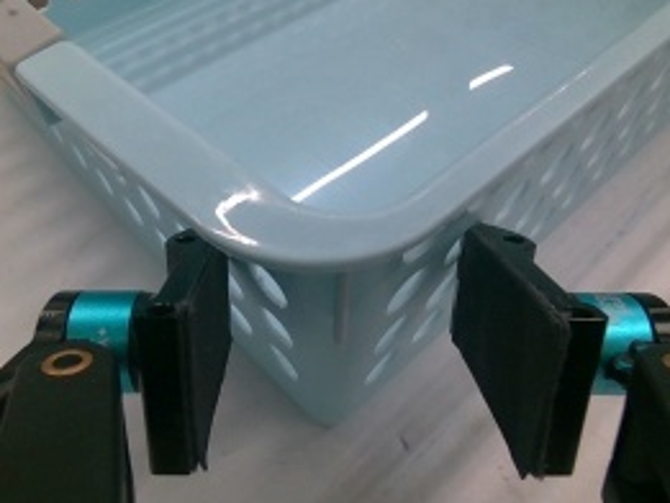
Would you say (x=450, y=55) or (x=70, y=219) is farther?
(x=450, y=55)

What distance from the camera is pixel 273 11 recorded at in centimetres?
24.2

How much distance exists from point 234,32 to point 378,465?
18.3 cm

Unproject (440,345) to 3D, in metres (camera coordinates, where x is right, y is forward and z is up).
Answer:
(0.026, 0.141, -0.024)

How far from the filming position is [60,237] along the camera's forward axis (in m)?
0.16

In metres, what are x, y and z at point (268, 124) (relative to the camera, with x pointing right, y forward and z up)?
(-0.024, 0.199, 0.046)

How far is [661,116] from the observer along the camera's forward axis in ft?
0.63

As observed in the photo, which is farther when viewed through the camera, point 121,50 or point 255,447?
point 121,50

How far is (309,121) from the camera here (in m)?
0.20

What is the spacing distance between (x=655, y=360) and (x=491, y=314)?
0.02 m

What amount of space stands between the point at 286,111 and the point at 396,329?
12.1cm

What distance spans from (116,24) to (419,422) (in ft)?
0.67

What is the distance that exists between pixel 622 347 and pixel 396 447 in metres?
0.07

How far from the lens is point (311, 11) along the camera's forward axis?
0.24 m

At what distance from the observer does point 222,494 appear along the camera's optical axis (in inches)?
4.76

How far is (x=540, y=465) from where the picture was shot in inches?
3.04

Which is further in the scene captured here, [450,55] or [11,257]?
[450,55]

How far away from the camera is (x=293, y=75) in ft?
0.71

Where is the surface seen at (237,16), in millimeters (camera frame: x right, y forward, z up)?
(-42, 238, 101)

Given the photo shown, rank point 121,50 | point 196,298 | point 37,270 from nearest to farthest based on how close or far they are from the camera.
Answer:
1. point 196,298
2. point 37,270
3. point 121,50

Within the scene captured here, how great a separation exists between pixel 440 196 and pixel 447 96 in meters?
0.14

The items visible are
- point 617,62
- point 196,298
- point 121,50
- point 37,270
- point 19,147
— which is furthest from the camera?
point 121,50

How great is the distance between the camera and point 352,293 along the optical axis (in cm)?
8.4
